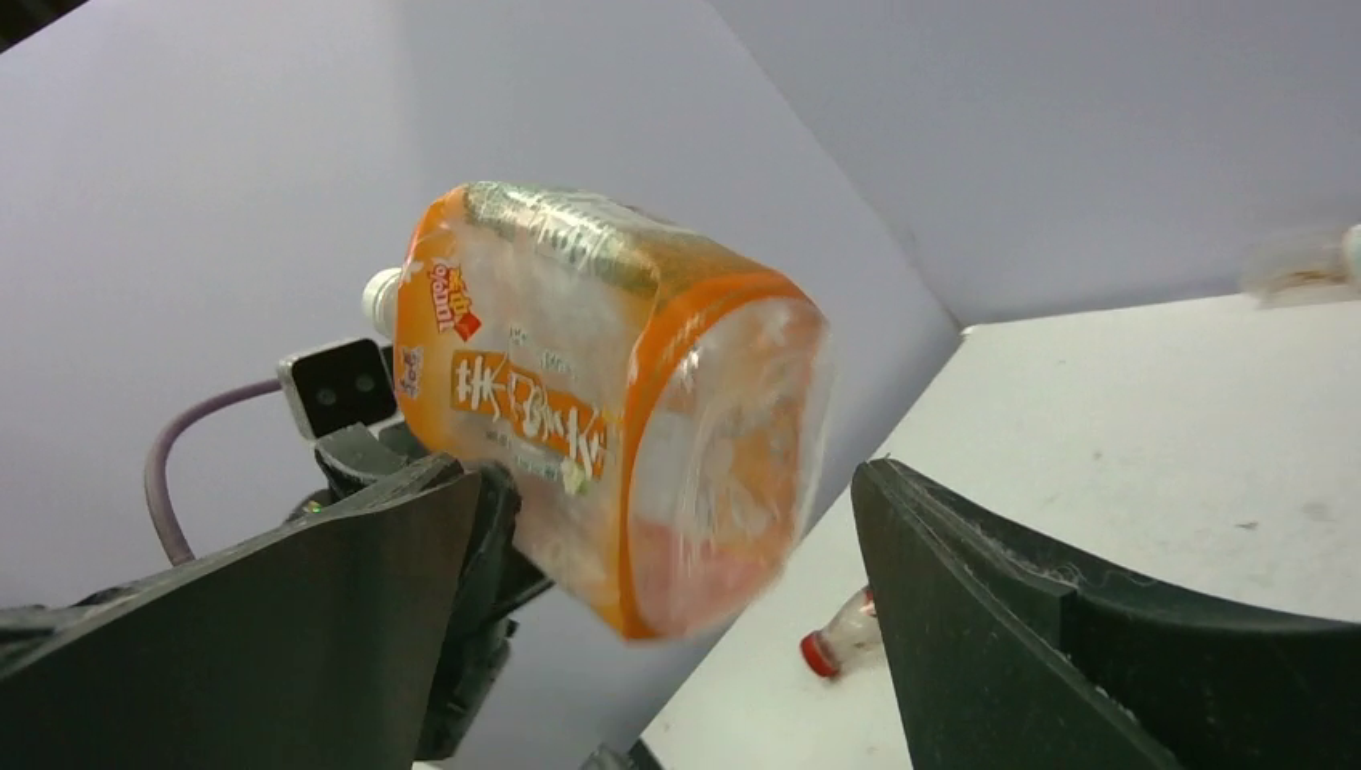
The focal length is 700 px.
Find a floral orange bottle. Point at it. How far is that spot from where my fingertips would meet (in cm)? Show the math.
Where the fingertips would meet: pixel (661, 469), depth ≈ 14.9 cm
Floral orange bottle: pixel (612, 361), depth ≈ 16.3 cm
Forward = object depth − fingertip depth = 16.3 − 14.9 = 1.4 cm
Right of the fingertips ≈ -1.2 cm
Down from the fingertips ≈ -2.3 cm
Total distance = √(forward² + right² + down²) = √(1.4² + (-1.2)² + (-2.3)²) = 2.9 cm
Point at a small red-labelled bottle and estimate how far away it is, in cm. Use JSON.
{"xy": [848, 637], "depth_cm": 62.5}
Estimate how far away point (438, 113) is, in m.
0.757
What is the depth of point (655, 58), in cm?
85.4
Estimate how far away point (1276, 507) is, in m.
0.481
